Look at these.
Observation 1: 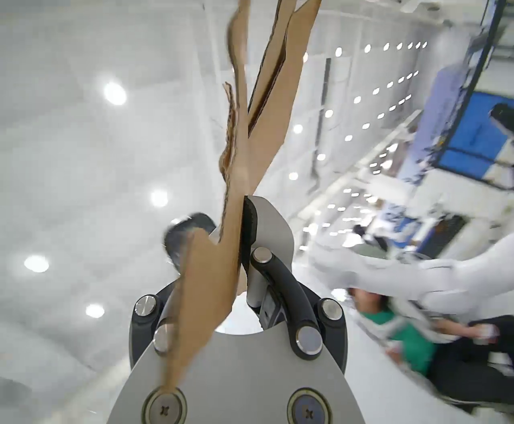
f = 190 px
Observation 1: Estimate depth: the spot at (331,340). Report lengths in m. About 0.07 meters.
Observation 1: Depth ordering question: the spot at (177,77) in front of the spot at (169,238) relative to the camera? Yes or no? No.
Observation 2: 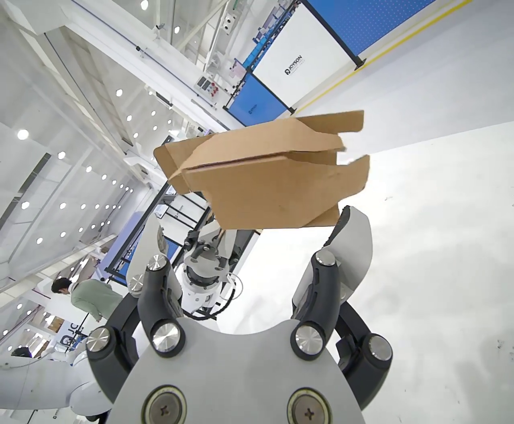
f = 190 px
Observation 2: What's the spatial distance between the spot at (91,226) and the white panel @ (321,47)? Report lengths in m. About 6.68 meters.
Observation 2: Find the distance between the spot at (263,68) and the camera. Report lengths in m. About 3.05 meters.
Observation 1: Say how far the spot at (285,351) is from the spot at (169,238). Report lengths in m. About 0.49 meters.
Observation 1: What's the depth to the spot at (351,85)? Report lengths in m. About 4.20 meters.
